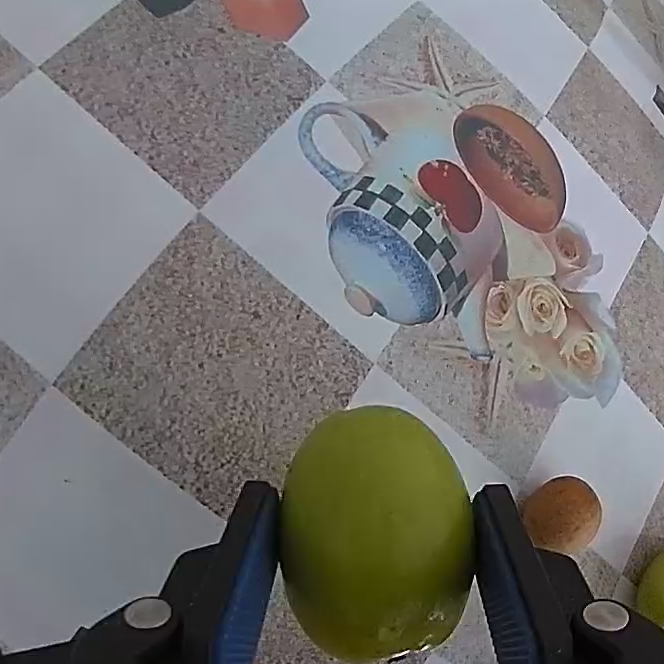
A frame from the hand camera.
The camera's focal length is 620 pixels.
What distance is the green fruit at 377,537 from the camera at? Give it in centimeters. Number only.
9.8

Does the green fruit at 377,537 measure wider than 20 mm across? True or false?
true

